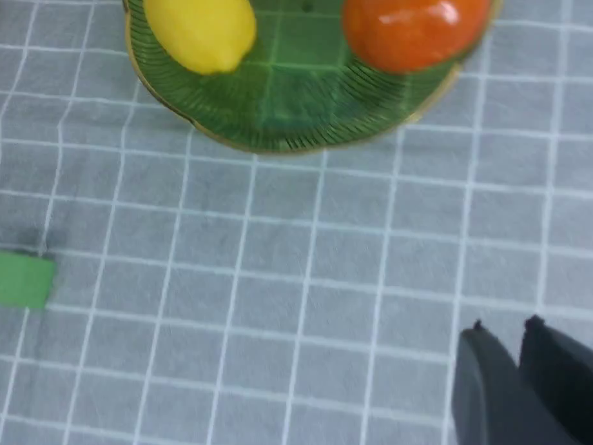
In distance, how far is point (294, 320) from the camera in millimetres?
378

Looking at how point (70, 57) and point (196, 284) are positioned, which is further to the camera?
point (70, 57)

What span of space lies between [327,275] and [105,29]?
0.248 meters

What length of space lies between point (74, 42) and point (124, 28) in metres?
0.041

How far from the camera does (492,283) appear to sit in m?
0.365

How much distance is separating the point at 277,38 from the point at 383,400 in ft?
0.838

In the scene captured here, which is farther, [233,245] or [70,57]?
[70,57]

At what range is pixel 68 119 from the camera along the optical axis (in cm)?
42.8

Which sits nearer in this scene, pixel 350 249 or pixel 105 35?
pixel 350 249

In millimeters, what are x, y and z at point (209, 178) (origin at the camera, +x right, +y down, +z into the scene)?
(-61, -30, 403)

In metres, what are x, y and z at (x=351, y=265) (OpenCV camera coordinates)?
(0.036, 0.028, 0.379)

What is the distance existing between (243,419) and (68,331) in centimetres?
13.7

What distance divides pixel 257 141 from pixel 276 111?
37mm

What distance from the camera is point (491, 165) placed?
0.380 m

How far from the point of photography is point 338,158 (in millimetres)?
392

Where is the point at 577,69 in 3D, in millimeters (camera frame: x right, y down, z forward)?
(180, -98, 385)

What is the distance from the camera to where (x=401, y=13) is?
1.086ft

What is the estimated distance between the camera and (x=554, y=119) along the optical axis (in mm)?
381

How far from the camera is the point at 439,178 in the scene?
1.255ft

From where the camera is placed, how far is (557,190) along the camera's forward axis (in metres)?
0.372

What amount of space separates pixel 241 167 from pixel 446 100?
144mm
